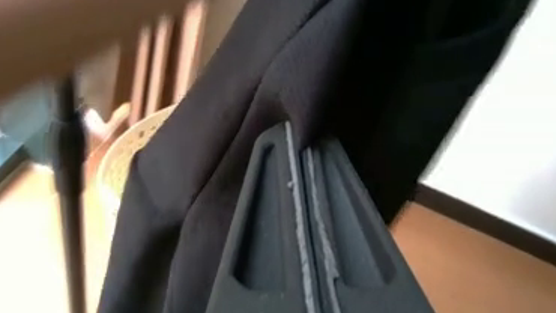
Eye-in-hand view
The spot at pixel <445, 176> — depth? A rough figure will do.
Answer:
1.5 metres
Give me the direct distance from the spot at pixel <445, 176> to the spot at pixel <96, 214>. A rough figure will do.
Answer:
1.0 metres
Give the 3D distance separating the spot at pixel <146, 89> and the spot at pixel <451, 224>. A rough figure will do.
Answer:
1.1 metres
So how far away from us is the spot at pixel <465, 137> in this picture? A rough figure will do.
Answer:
1.4 metres
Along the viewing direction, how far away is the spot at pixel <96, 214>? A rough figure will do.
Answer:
1.3 metres
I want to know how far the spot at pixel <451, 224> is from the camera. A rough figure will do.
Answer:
1.6 metres
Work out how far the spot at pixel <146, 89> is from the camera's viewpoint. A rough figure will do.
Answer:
1.4 metres
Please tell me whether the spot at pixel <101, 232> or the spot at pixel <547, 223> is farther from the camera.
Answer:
the spot at pixel <547, 223>
